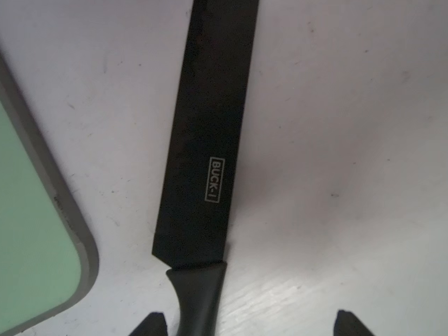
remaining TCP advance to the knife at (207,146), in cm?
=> It's 7.1 centimetres.
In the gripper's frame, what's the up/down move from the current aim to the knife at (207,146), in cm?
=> Roughly 4.8 centimetres up.
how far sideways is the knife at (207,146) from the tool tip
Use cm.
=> Should be 2.4 centimetres to the left.
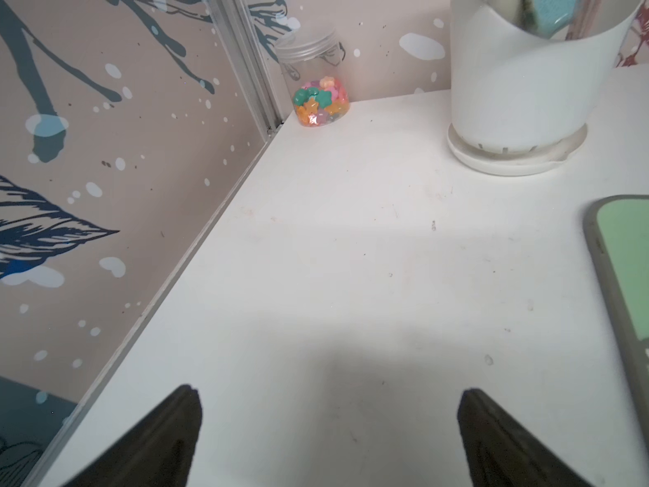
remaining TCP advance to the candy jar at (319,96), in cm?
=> It's 39.0 centimetres.
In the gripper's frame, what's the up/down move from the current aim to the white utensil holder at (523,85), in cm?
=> Roughly 9.4 centimetres up.
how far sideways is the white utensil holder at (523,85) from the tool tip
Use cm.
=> Should be 14.0 centimetres to the right.
